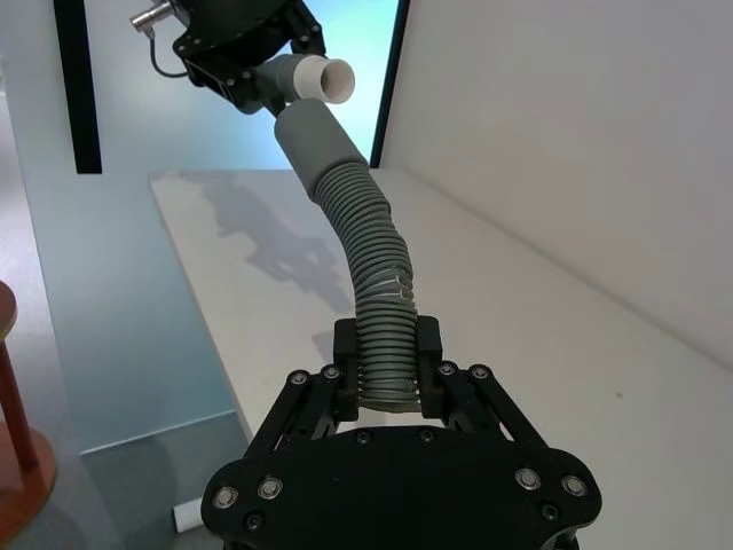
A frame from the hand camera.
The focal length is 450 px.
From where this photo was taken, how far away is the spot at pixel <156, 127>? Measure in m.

0.759m

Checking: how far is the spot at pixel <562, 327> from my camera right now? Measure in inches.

18.7in

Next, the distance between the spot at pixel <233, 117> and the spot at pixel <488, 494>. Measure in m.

0.826m

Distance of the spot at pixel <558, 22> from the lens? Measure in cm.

57.0cm

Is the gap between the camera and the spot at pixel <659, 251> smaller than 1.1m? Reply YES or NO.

YES

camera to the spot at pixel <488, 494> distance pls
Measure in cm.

10.4cm

